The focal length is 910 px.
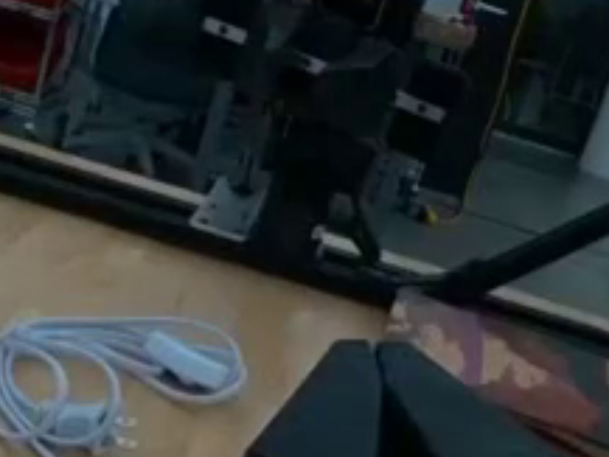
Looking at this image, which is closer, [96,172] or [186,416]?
[186,416]

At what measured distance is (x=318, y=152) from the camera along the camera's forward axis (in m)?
0.752

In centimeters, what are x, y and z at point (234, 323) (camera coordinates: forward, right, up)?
(65.5, -5.1, -6.9)

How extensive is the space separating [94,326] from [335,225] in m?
0.327

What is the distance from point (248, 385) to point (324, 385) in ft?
1.599

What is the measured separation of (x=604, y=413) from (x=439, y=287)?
18.3 centimetres

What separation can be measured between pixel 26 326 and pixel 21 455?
12.0cm

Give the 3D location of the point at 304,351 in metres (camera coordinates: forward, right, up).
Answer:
(0.648, 0.000, -0.088)

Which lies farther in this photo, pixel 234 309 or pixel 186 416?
pixel 234 309

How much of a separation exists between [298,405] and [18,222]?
2.194ft

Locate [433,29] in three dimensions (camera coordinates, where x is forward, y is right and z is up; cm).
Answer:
(61.9, 8.7, 13.5)

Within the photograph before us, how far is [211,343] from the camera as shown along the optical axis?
600 mm

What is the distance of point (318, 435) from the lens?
0.079 m

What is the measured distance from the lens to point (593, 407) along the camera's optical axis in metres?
0.641

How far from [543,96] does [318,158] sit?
451.6 cm

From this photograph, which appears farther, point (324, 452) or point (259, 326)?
point (259, 326)

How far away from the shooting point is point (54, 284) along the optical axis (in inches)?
24.64

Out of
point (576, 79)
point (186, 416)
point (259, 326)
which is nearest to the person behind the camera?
point (186, 416)

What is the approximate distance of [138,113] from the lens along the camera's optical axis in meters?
3.850

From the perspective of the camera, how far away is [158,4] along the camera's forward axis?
369.3cm

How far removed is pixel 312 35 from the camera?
61.0 cm

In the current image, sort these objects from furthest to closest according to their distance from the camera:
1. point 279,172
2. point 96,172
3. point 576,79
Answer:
point 576,79 → point 96,172 → point 279,172

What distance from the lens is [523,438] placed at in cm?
8.0
